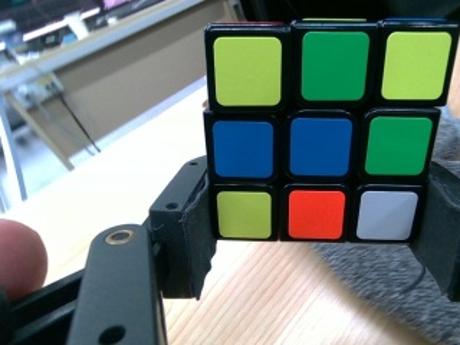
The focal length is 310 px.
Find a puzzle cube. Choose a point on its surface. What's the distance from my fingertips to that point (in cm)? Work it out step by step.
Where the fingertips would meet: at (303, 193), depth ≈ 11.4 cm
Puzzle cube: at (321, 141), depth ≈ 8.1 cm
Ahead = object depth - fingertip depth = 8.1 - 11.4 = -3.3 cm
Right of the fingertips ≈ 0.2 cm
Down from the fingertips ≈ -1.5 cm
Straight-line distance = √(ahead² + right² + down²) = √((-3.3)² + 0.2² + (-1.5)²) = 3.6 cm
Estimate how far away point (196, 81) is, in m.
1.741
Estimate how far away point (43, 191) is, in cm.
41.7
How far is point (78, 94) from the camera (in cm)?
135.4
